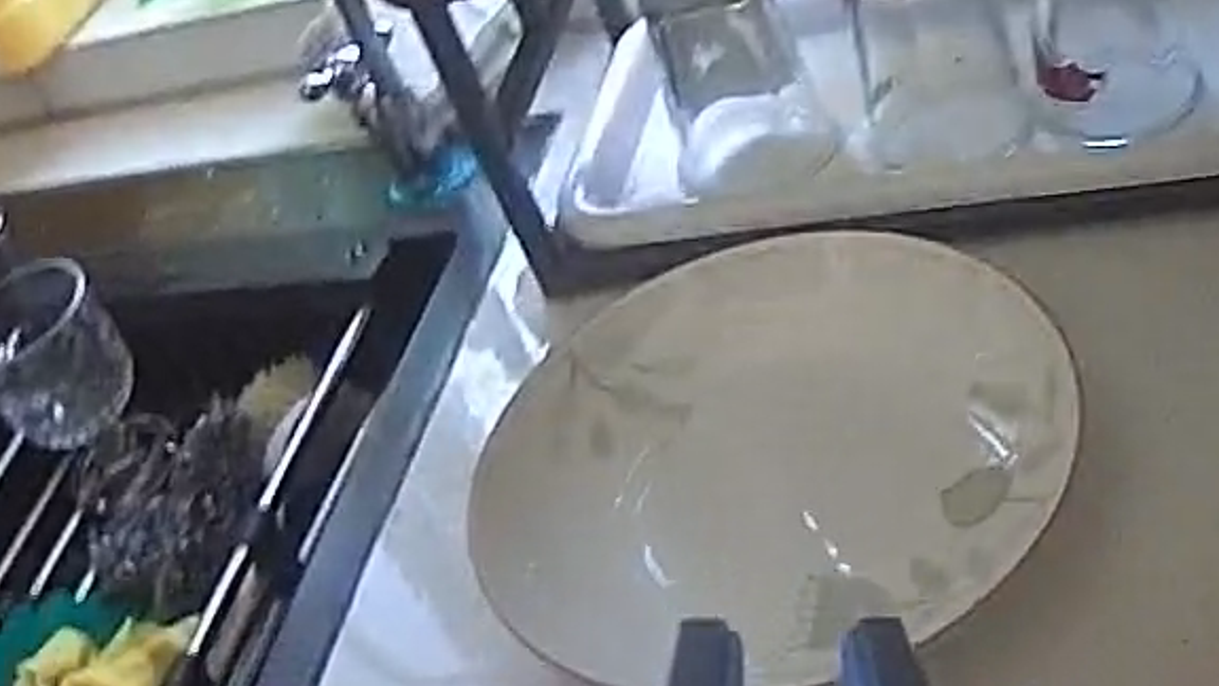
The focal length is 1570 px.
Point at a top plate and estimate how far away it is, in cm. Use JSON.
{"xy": [803, 437], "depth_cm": 50.0}
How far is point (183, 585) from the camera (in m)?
0.608
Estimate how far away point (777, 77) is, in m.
0.607
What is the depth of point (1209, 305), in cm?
49.6
